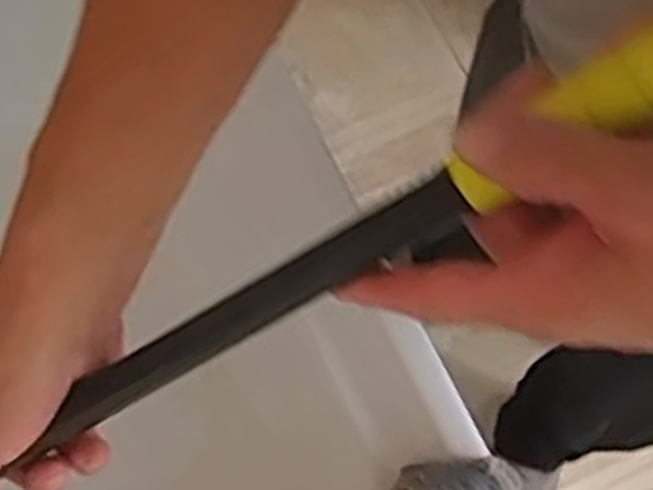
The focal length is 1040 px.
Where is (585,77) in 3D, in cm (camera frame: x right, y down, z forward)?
(7.9, -5.1, 32.8)

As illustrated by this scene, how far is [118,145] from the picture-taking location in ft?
1.261

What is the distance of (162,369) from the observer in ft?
1.326

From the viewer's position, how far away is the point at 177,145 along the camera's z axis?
1.323 feet

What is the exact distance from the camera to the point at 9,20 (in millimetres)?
738

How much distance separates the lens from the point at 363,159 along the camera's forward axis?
1598 mm

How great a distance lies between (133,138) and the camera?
1.271 feet

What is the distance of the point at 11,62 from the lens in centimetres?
74.2

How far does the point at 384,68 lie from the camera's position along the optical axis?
1.672 meters

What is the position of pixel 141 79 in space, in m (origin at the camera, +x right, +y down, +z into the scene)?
(-0.068, -0.060, 0.382)

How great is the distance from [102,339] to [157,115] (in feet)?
0.312

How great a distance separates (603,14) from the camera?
0.407m

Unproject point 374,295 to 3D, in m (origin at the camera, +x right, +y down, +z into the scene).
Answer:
(0.016, 0.018, 0.361)
